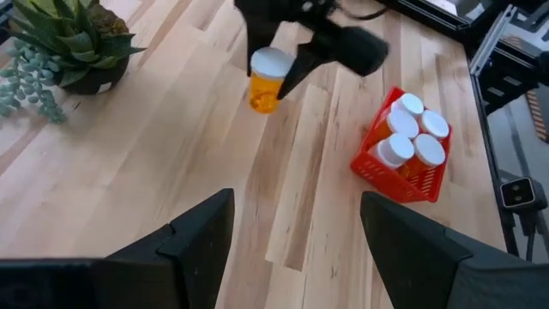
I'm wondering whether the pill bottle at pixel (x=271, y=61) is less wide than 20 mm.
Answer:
no
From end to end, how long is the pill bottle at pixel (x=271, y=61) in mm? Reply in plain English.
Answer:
It's about 72 mm long.
